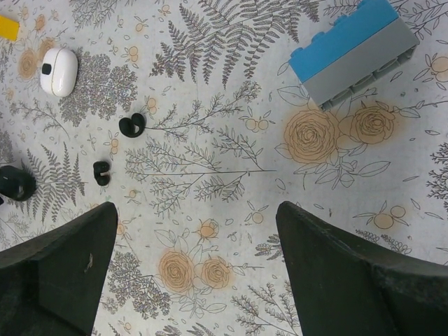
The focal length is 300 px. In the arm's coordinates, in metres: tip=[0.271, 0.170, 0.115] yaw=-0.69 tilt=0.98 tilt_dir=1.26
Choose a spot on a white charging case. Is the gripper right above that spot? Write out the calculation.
White charging case: at (60, 61)
Where the gripper would land: (264, 194)
Gap right in the picture ≈ -0.217 m
Gap up in the picture ≈ 0.141 m
Picture right, in the arm's axes = (cos(yaw), sin(yaw)) = (cos(-0.69), sin(-0.69)) = (0.771, -0.637)
Picture up, in the arm's axes = (-sin(yaw), cos(yaw)) = (0.637, 0.771)
Move = gap right × picture right + gap up × picture up = -0.217 × (0.771, -0.637) + 0.141 × (0.637, 0.771) = (-0.077, 0.247) m
Goal = tip + move = (0.271, 0.170) + (-0.077, 0.247) = (0.194, 0.417) m
Distance to move = √((-0.077)² + 0.247²) = 0.259 m
Lined up (within 0.02 m)? 0.259 ≥ 0.02, so no
